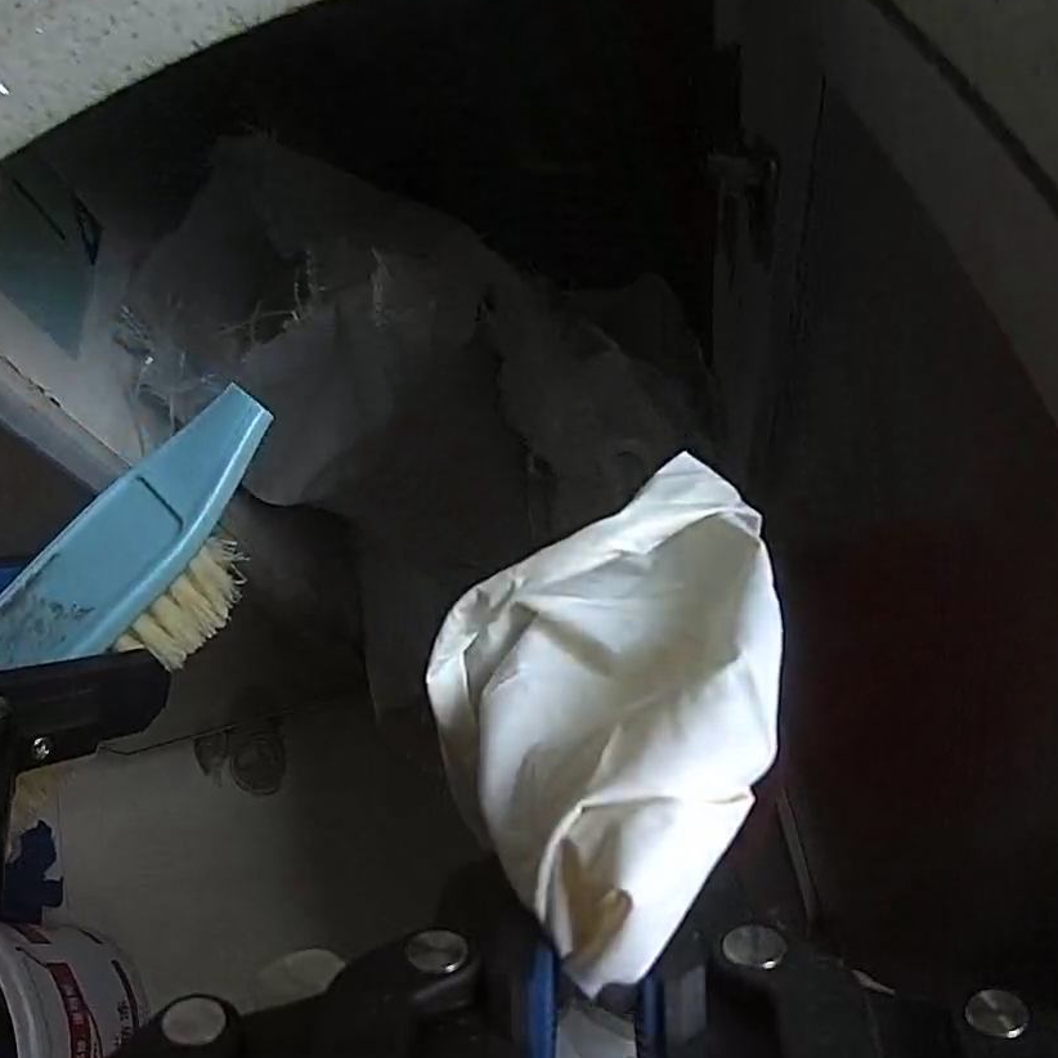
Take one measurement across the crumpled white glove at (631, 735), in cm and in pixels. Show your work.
Physical size ≈ 4.3 cm
Edges: (478, 835), (783, 638)
Size in pixels = √((783 − 478)² + (835 − 638)²) = 363 px
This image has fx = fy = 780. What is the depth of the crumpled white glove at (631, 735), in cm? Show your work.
Depth = focal length × physical size ÷ size in pixels = 780 × 4.3 ÷ 363 = 9.2 cm
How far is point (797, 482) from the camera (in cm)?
40.4
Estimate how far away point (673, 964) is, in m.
0.077
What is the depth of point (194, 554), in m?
0.137
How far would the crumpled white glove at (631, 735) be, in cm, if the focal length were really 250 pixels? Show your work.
Depth = focal length × physical size ÷ size in pixels = 250 × 4.3 ÷ 363 = 3.0 cm
